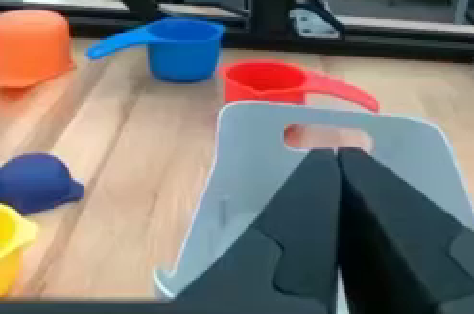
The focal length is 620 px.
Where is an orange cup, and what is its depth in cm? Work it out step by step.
Position in the image: (27, 33)
Edge pixels: (28, 9), (32, 84)
Apparent size = √((32 − 28)² + (84 − 9)²) = 75 px
Physical size ≈ 7.5 cm
Distance = focal length × physical size / apparent size = 620 × 7.5 / 75 = 62.0 cm
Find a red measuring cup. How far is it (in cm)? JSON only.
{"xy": [261, 81], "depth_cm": 55.4}
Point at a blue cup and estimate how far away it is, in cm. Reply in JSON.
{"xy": [181, 41], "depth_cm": 60.6}
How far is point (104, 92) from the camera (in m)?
0.59
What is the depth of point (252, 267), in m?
0.06
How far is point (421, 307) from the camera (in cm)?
6.1
